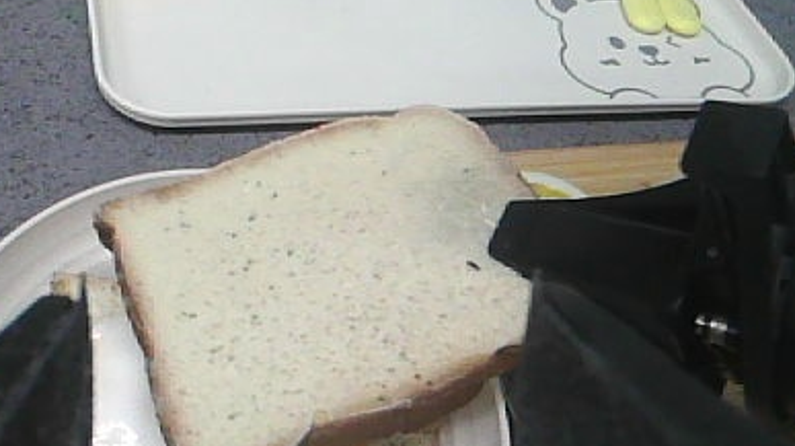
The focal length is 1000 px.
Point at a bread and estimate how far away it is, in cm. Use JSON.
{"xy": [321, 303], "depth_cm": 31.2}
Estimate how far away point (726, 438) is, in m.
0.08
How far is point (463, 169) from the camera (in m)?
0.34
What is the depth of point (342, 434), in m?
0.30
